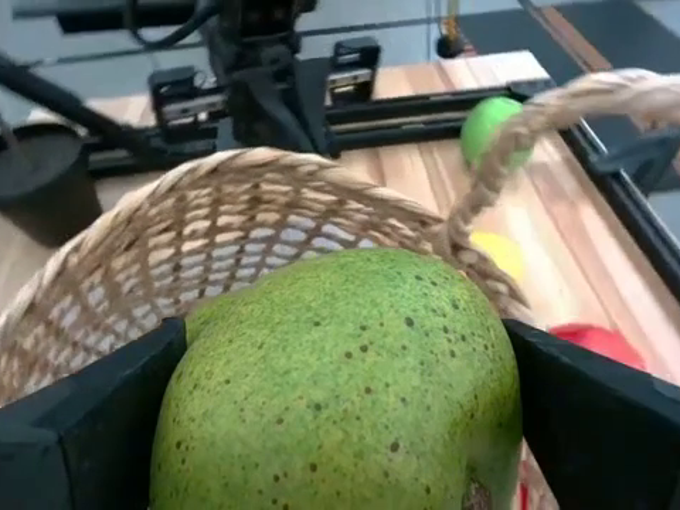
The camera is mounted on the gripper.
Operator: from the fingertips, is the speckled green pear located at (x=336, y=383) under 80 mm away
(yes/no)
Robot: yes
